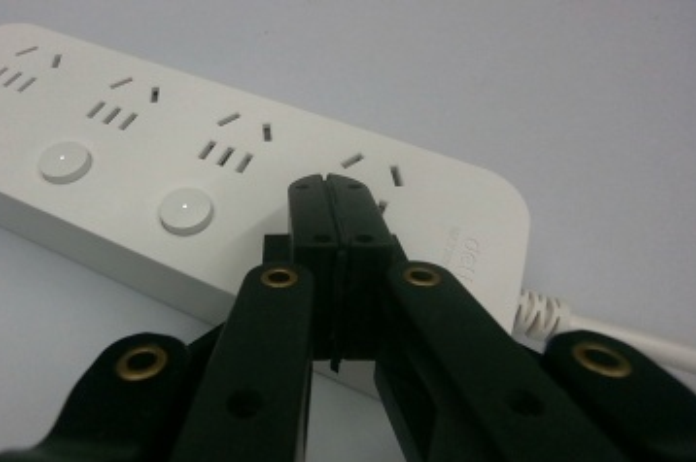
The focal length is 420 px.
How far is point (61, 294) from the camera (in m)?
0.14
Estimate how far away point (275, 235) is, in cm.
9.9
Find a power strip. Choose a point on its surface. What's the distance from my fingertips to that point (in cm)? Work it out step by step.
Where the fingertips would meet: at (333, 240), depth ≈ 11.2 cm
Power strip: at (121, 160), depth ≈ 12.8 cm
Forward = object depth − fingertip depth = 12.8 − 11.2 = 1.6 cm
Right of the fingertips ≈ -6.3 cm
Down from the fingertips ≈ -2.4 cm
Distance = √(forward² + right² + down²) = √(1.6² + (-6.3)² + (-2.4)²) = 6.9 cm
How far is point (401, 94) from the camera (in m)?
0.19
